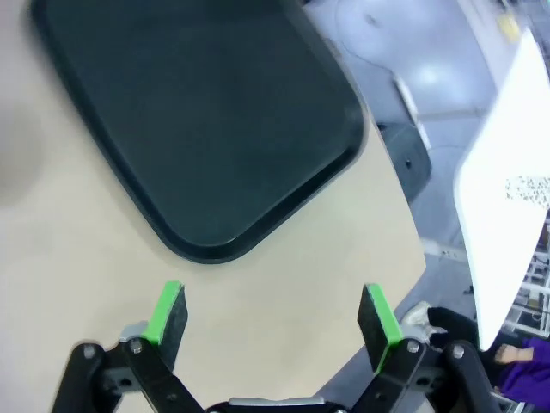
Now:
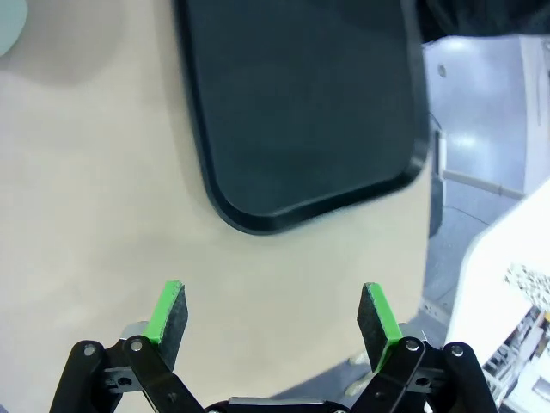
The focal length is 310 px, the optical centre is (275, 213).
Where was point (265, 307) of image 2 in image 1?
[268, 321]
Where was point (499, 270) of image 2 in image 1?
[497, 189]
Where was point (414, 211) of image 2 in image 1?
[378, 174]
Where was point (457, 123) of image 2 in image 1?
[408, 64]
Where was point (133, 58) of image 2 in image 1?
[56, 156]
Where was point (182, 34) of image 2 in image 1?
[86, 118]
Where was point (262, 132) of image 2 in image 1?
[193, 170]
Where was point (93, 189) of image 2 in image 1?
[72, 279]
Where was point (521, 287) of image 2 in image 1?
[525, 198]
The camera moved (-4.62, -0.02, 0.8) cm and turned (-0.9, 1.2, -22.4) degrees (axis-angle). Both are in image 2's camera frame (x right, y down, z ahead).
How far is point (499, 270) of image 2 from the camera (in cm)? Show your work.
Match in image 1: (497, 189)
Lens distortion: too large to triangulate
Estimated depth ≈ 60.2 cm
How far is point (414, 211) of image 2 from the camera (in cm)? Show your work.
Match in image 1: (378, 174)
Lens distortion: too large to triangulate
Estimated depth ≈ 37.2 cm
